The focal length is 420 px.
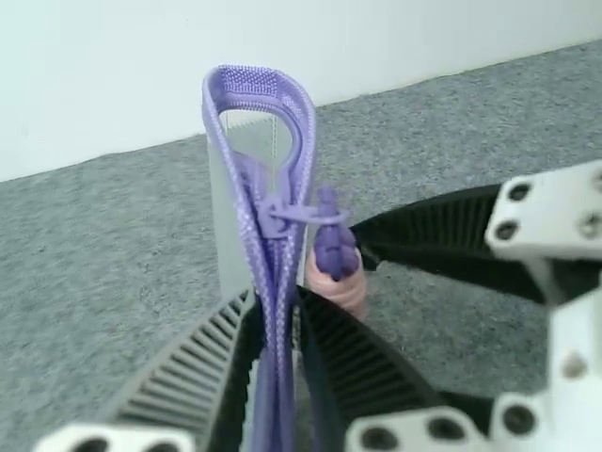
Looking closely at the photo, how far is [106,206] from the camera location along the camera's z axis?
1.390 feet

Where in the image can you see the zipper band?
(273, 376)

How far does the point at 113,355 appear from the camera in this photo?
31.6cm

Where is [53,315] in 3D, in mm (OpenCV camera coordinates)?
(-198, 73, 344)

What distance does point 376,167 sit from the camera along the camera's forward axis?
1.428ft

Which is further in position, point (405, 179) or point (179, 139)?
point (179, 139)

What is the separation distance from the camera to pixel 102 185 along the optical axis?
44.6 centimetres

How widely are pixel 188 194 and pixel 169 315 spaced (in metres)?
0.138

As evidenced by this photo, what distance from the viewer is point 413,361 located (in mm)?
298

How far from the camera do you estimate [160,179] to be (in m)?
0.447

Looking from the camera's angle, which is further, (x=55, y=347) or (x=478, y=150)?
(x=478, y=150)

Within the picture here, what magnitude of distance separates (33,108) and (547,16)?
1.997 feet

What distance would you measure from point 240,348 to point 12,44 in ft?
1.352

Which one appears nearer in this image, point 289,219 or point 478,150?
point 289,219

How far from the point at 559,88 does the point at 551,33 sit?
0.356 ft

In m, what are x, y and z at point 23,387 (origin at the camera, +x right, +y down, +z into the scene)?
(-0.198, 0.116, 0.305)

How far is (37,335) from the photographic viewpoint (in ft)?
1.090

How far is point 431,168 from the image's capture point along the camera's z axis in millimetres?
428
